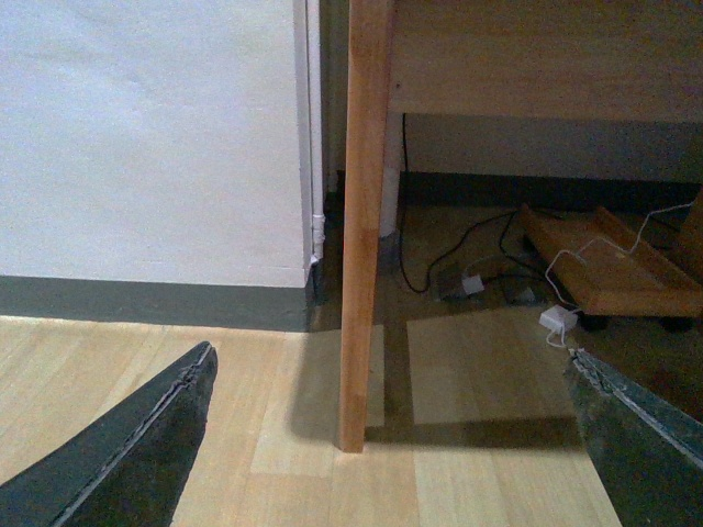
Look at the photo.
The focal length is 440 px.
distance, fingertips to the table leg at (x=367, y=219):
36.3 centimeters
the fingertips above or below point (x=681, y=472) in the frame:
above
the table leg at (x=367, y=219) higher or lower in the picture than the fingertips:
higher
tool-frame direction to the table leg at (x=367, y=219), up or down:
down
